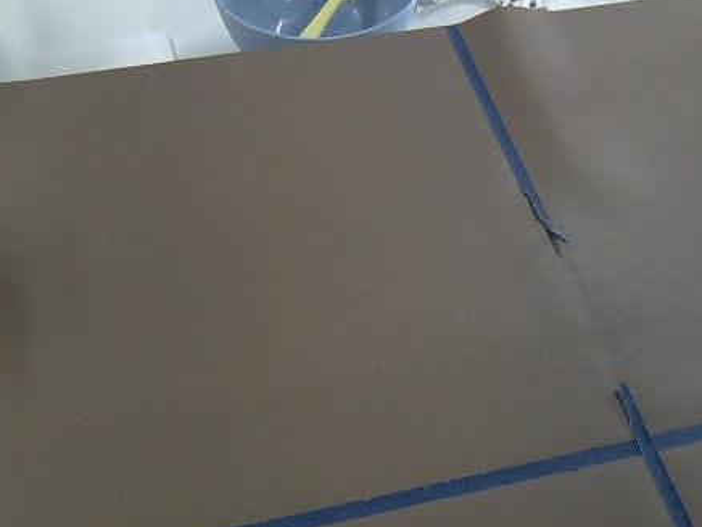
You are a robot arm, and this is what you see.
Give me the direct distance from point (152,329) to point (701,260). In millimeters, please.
369 mm

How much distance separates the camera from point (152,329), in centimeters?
47.4 cm

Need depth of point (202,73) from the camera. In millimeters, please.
618 mm

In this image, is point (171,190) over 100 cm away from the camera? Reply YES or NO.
NO

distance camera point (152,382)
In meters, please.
0.451 m

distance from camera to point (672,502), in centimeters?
40.6 cm

